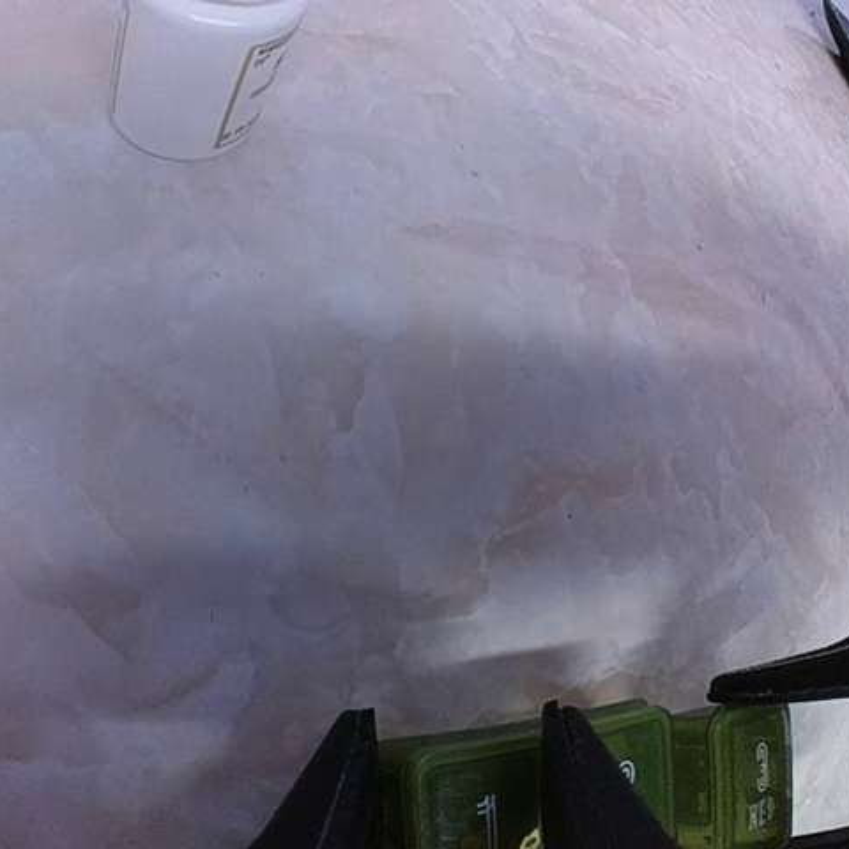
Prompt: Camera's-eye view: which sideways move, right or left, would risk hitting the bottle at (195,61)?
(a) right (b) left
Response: b

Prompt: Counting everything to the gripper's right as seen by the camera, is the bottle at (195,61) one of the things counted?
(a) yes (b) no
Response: b

